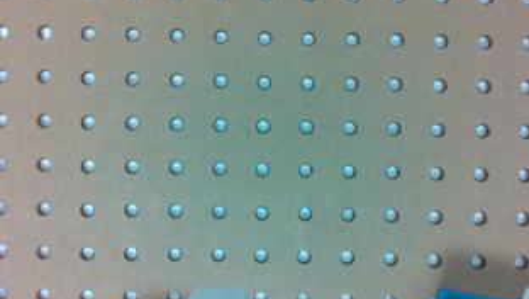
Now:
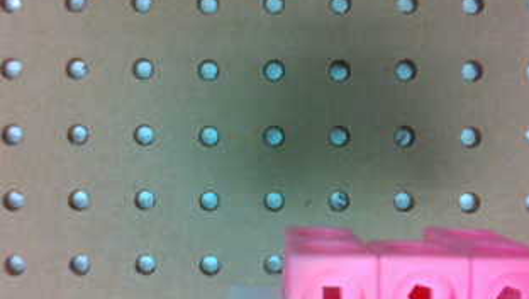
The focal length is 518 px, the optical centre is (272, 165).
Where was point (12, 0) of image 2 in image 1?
out of view
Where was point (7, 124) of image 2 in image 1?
out of view
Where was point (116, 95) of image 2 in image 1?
[25, 269]
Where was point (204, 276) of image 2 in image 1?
out of view
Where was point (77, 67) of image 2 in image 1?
[0, 249]
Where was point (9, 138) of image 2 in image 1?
out of view
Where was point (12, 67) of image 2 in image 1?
out of view
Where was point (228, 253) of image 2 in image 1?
out of view
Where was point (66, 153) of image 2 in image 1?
out of view
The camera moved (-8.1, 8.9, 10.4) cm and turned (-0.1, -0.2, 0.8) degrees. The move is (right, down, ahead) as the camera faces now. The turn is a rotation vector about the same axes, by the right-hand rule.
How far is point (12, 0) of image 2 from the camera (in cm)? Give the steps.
Match in image 1: out of view, so can't triangulate
Estimated depth ≈ 20.2 cm
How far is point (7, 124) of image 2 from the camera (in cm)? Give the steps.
Match in image 1: out of view, so can't triangulate
Estimated depth ≈ 20.3 cm
